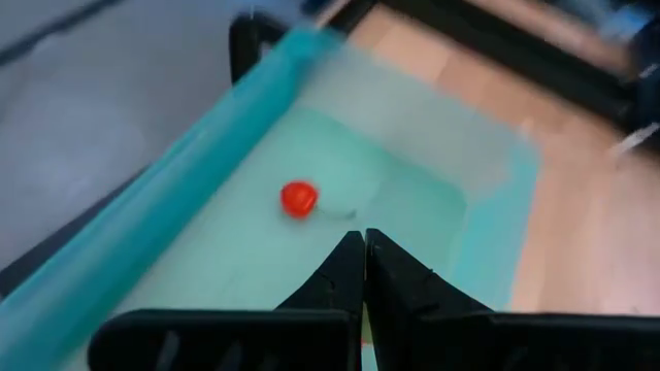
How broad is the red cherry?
Roughly 2.4 centimeters
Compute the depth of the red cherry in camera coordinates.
Roughly 22.0 centimeters
